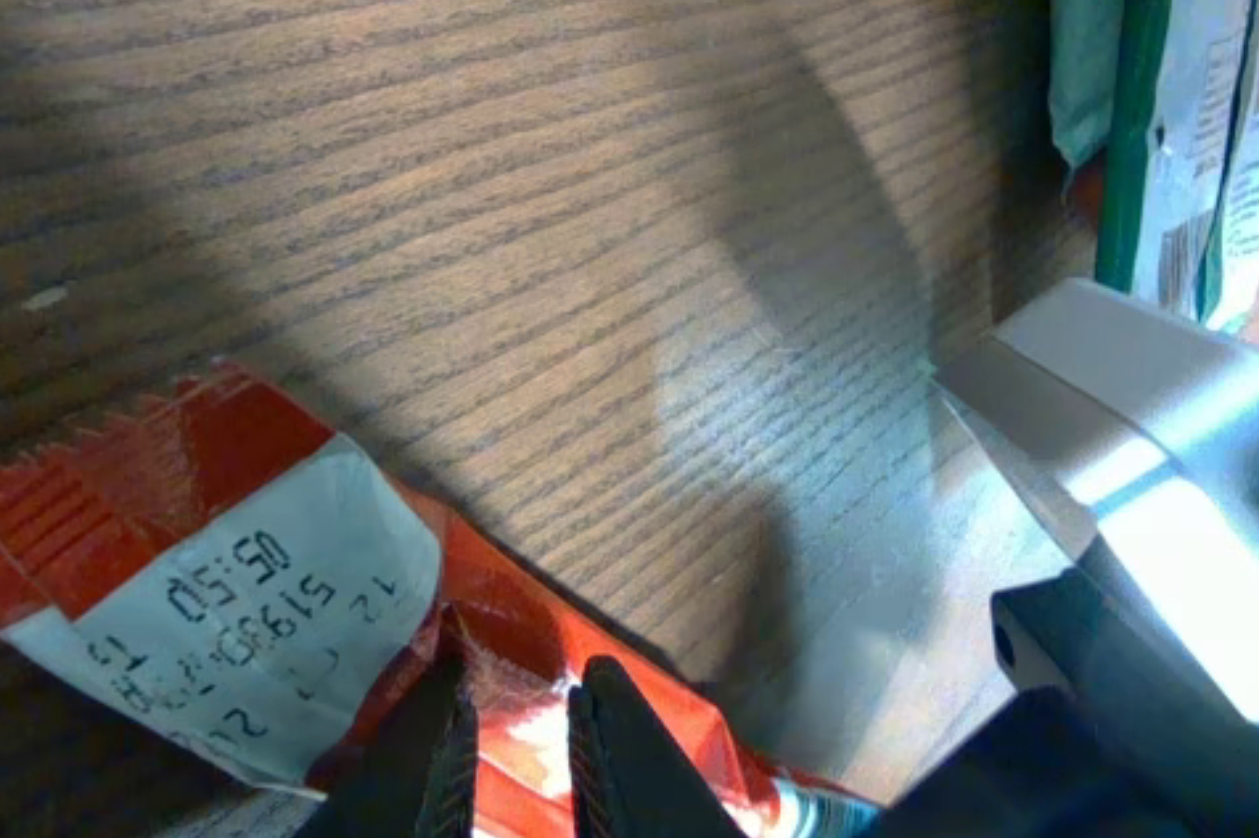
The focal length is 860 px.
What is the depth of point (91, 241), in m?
0.069
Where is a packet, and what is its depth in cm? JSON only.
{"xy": [197, 556], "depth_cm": 7.3}
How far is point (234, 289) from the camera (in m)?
0.077
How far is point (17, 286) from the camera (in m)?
0.066
